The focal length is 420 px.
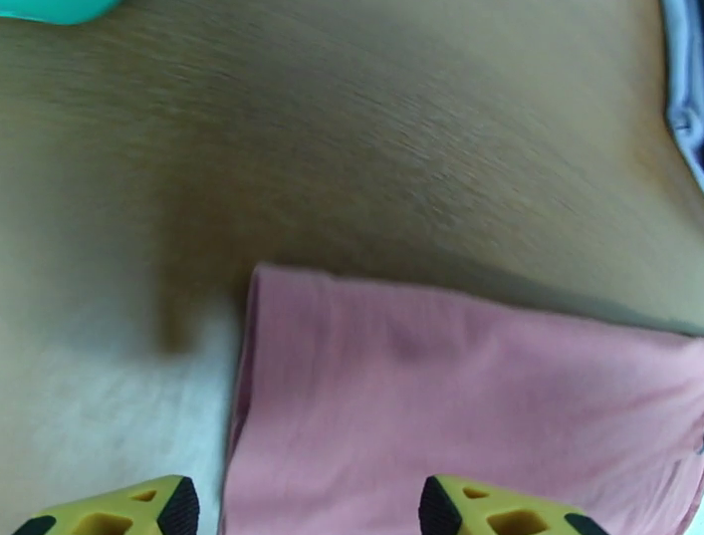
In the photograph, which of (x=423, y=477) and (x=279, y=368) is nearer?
(x=279, y=368)

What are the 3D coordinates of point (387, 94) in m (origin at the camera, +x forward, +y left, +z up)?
(0.120, -0.012, 0.053)

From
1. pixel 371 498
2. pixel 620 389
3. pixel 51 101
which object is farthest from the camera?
pixel 620 389

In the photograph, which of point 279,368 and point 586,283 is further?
point 586,283

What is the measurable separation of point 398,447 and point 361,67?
0.431 ft

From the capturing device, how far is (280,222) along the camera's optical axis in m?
0.118

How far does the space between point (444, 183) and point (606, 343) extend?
125mm

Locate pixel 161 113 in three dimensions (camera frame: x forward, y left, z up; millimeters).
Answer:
(101, 51, 43)

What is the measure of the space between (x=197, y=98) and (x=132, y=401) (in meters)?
0.093

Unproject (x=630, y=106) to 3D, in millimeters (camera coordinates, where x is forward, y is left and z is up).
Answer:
(158, -141, 81)

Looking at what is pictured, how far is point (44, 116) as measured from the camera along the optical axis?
89 mm

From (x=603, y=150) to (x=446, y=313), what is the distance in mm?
107

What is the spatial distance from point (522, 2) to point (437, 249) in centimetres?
10.9

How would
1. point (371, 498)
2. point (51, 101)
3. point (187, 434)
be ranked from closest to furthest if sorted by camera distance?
point (51, 101), point (187, 434), point (371, 498)

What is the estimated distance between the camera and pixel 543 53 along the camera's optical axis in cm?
13.6

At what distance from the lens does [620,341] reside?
181 millimetres

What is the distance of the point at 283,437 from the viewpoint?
130 mm

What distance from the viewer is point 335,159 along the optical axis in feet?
0.391

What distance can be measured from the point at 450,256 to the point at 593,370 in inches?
4.36

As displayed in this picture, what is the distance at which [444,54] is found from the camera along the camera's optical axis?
4.87 inches

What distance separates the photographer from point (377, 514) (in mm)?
150

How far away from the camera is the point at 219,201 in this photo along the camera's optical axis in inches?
4.37

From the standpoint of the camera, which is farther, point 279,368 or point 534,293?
point 534,293
